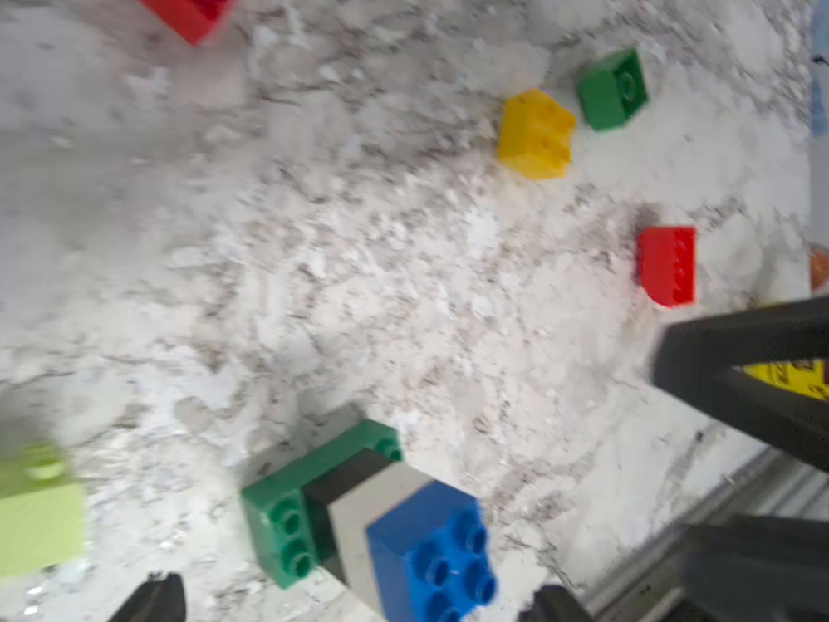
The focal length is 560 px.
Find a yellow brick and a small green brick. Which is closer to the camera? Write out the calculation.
Yellow brick: pixel (536, 134), depth: about 26.8 cm
Small green brick: pixel (612, 88), depth: about 30.0 cm
Depths: 26.8 < 30.0
Answer: yellow brick
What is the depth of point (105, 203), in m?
0.18
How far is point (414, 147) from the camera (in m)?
0.25
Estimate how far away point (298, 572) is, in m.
0.20
